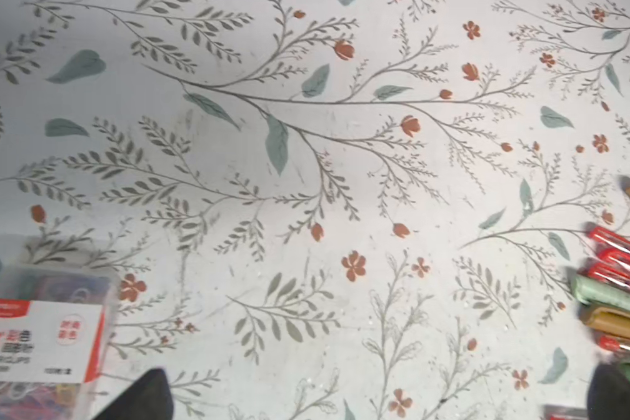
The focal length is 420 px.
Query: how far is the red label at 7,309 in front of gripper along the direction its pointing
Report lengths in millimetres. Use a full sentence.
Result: In the gripper's forward direction, the gap from the tips to the red label at 7,309 measures 80 mm.
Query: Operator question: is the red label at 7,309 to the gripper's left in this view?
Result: yep
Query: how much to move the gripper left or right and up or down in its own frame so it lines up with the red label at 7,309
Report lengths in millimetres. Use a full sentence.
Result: To line the gripper up with the red label at 7,309 in its own frame, it should move 171 mm to the left and 62 mm down.
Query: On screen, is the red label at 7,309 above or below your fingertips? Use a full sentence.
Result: The red label at 7,309 appears above the fingertips in the shot.
